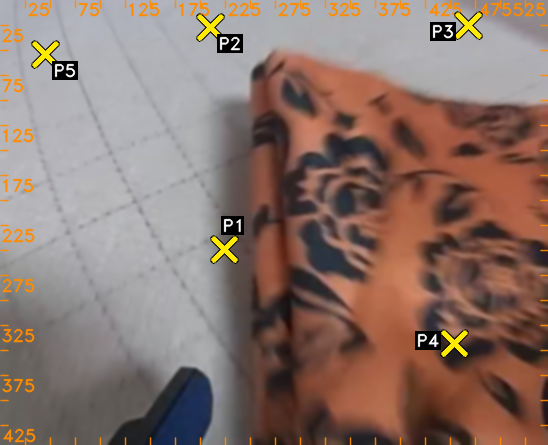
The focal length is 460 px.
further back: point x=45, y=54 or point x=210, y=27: point x=210, y=27
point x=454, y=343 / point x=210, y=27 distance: 0.274 m
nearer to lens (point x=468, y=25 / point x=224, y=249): point x=224, y=249
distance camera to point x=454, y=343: 0.143 m
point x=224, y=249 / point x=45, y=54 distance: 0.191 m
